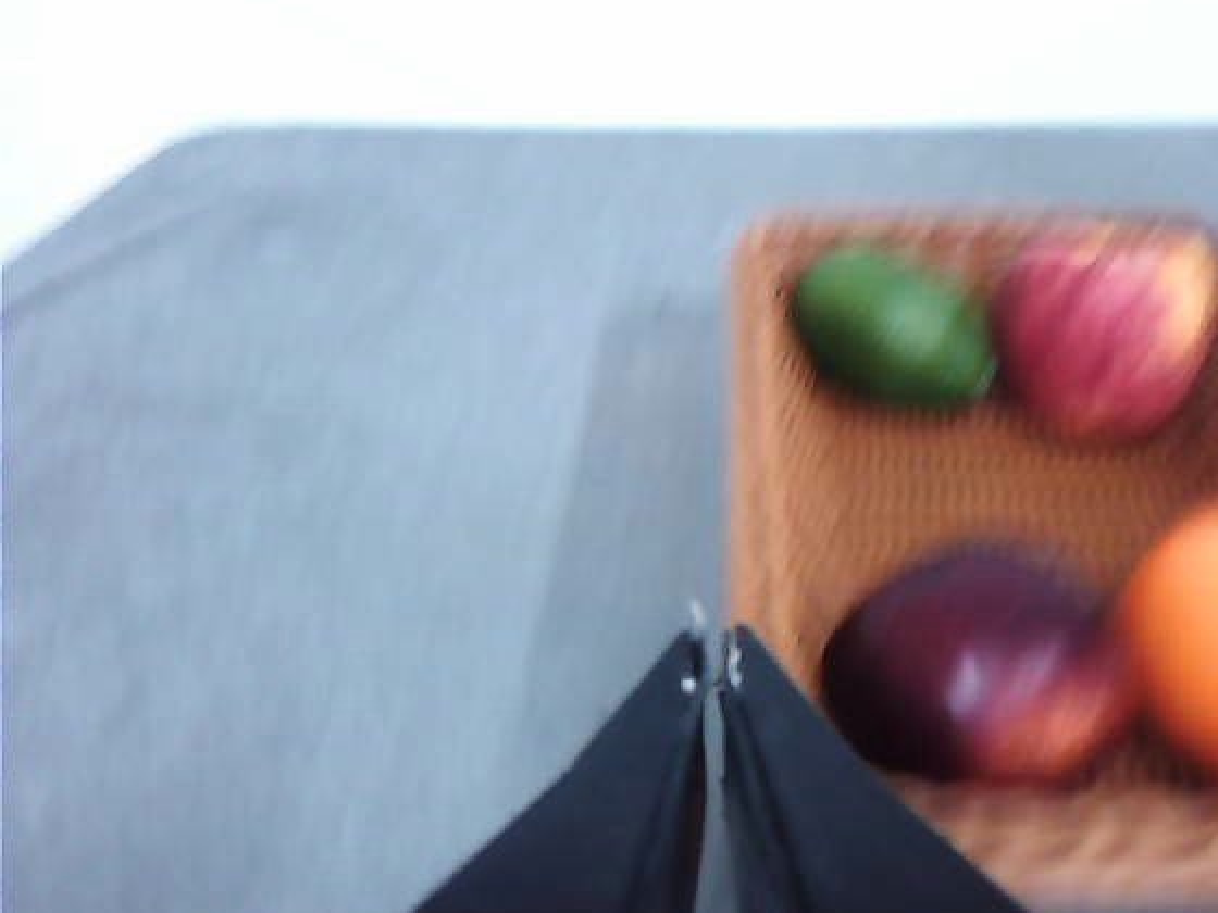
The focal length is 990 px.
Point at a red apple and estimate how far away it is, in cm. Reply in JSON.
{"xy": [1103, 311], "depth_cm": 32.8}
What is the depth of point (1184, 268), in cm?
33.5
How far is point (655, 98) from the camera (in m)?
0.707
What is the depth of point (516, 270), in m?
0.510
